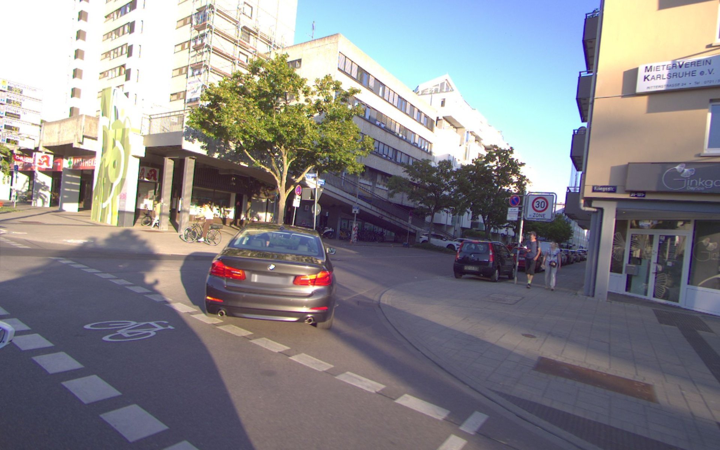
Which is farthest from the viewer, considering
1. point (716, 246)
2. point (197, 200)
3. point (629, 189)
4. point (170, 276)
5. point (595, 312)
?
point (197, 200)

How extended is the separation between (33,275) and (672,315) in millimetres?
13909

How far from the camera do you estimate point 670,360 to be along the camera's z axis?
18.4 ft

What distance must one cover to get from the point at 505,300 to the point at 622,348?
3.55 m

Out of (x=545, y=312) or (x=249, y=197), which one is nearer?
(x=545, y=312)

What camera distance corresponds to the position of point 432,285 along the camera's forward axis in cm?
1203

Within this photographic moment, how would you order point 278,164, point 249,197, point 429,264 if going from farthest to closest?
point 249,197 > point 278,164 > point 429,264

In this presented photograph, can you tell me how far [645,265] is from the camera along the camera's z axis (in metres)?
11.9

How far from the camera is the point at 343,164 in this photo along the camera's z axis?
20.9 m

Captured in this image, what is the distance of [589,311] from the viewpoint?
29.1 ft

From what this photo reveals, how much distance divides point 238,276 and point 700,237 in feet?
50.3

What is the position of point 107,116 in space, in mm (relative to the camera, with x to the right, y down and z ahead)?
(-15917, -7177, 23218)

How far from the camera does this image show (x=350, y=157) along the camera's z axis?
19395 millimetres

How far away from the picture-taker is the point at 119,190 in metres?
21.9

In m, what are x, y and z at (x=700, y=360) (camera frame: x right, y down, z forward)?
(5.20, 1.86, 5.68)

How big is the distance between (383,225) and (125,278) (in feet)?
113

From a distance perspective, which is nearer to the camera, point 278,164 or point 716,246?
point 716,246

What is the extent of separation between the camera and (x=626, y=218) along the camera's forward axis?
12.6 metres

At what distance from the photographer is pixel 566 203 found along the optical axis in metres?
18.3

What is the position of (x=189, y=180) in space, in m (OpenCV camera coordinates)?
(-9.51, -2.90, 20.50)

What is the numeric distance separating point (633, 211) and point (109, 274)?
44.9 feet

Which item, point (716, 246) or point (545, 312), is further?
point (716, 246)

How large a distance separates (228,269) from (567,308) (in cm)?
816
